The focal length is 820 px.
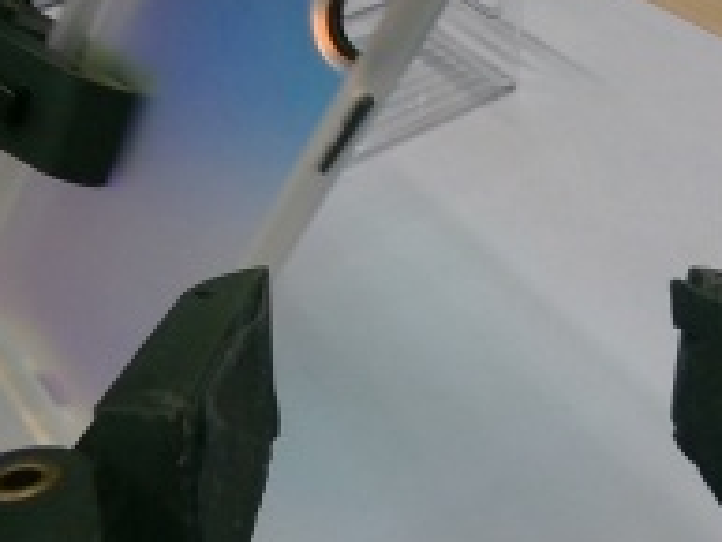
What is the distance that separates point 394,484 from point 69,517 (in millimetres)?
208

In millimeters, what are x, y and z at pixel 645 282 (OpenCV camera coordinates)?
(111, 4, 312)

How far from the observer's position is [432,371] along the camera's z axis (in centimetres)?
29.1

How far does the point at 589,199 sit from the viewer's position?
34.8cm

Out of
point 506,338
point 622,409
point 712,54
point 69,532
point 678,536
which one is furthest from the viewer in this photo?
point 712,54

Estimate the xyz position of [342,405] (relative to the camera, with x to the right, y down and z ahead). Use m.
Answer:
(-0.006, 0.047, 0.284)

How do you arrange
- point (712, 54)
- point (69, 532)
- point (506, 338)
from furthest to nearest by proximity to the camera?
point (712, 54) > point (506, 338) > point (69, 532)

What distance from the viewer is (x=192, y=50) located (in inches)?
6.71

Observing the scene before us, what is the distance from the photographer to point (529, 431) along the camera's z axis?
27.0 centimetres

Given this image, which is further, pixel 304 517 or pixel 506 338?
pixel 506 338

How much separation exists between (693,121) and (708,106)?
1.5 centimetres

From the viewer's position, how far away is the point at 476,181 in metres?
0.364

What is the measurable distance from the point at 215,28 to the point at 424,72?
0.892ft

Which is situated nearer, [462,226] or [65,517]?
[65,517]

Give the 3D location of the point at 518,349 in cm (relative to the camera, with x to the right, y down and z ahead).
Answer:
(5.8, 2.9, 29.5)

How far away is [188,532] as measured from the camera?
0.069m

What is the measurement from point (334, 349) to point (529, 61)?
21.4 cm

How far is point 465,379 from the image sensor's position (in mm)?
287

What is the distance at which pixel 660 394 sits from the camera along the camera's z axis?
0.904 ft

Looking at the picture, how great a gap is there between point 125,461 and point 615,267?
0.280 meters

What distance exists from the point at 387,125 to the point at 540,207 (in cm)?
9.2

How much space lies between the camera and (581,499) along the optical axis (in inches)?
9.88

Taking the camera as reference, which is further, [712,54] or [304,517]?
[712,54]
